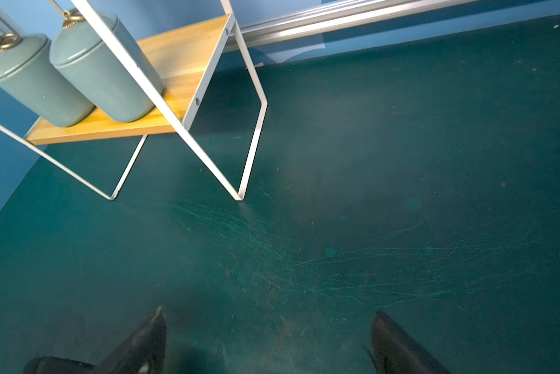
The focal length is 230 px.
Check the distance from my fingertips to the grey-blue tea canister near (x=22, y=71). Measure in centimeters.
roughly 37.0 cm

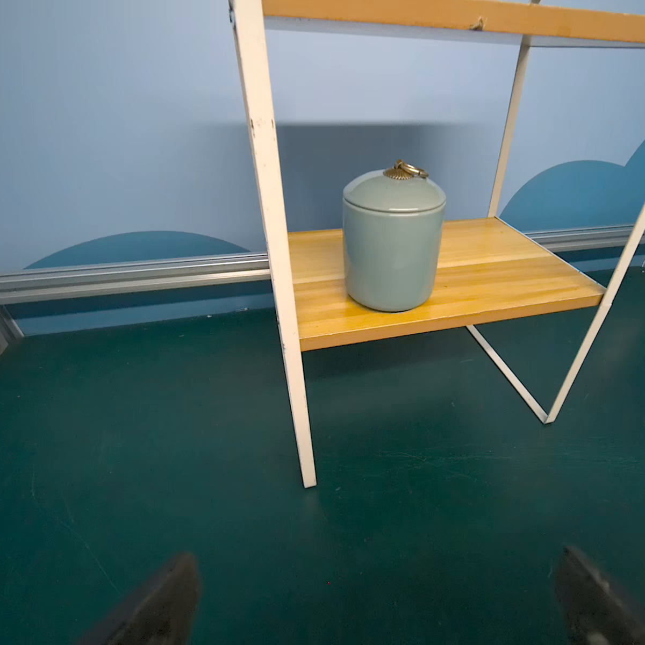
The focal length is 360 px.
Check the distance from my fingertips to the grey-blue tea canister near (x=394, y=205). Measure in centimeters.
roughly 19.3 cm

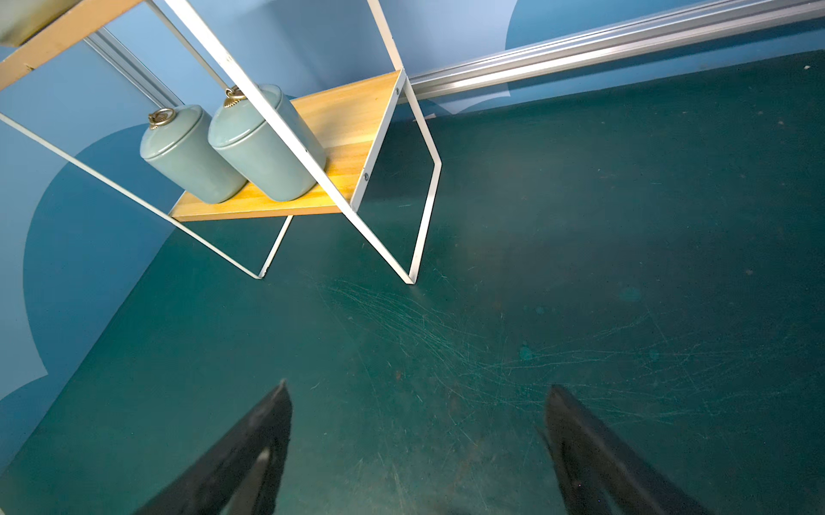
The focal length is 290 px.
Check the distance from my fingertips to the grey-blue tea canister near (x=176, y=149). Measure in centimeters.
roughly 34.3 cm

